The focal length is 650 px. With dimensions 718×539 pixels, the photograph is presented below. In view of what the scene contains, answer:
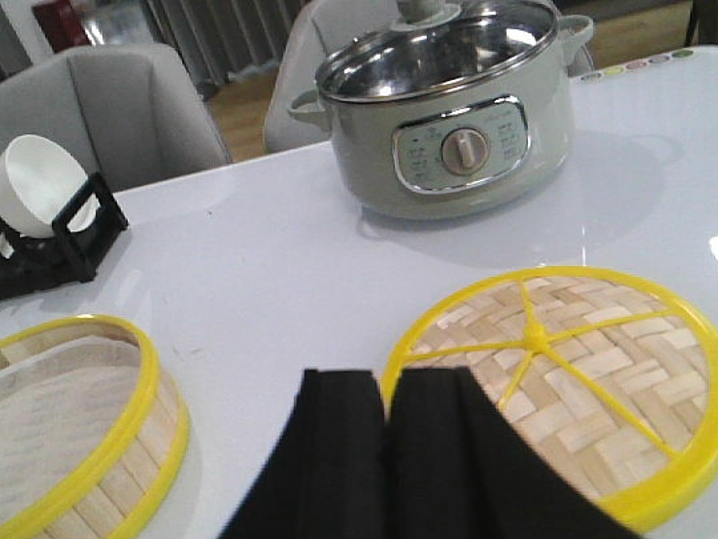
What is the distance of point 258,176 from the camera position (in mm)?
847

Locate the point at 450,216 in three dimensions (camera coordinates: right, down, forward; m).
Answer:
(0.086, -0.050, 0.613)

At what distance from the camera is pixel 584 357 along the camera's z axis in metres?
0.400

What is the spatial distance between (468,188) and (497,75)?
0.099 m

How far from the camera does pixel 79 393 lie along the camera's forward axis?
0.531 metres

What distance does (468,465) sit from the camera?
88 millimetres

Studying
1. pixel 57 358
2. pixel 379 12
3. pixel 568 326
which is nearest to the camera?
pixel 568 326

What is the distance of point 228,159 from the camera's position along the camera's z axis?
938 mm

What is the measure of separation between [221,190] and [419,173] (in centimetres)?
35.4

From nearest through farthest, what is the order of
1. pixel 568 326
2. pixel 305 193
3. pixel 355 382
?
pixel 355 382 → pixel 568 326 → pixel 305 193

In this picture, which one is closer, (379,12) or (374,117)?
(374,117)

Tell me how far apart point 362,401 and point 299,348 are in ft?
1.482

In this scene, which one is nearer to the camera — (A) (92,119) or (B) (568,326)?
(B) (568,326)

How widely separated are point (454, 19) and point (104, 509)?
49.2cm

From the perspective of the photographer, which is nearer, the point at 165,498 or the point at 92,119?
the point at 165,498

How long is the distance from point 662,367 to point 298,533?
14.38 inches

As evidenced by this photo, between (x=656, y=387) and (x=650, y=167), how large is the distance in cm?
30.7

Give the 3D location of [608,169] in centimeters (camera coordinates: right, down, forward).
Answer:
(24.4, -9.8, 63.3)

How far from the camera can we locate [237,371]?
21.53 inches

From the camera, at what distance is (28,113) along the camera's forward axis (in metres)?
1.049

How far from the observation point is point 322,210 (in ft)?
2.392

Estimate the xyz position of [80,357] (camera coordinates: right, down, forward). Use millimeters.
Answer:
(-230, 72, 557)

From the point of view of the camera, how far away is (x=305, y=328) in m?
0.569
